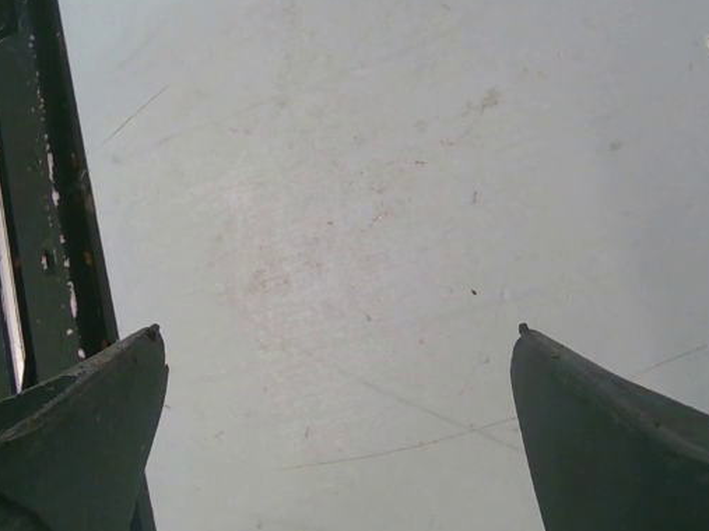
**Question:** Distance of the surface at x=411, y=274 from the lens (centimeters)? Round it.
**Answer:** It's 34 cm away.

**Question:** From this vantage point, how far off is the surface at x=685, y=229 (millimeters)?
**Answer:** Maybe 306 mm.

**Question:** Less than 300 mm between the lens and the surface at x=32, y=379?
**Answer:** No.

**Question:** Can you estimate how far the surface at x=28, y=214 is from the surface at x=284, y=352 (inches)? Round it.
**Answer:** Roughly 9 in.

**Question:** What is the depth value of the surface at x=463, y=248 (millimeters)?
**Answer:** It's about 336 mm away.

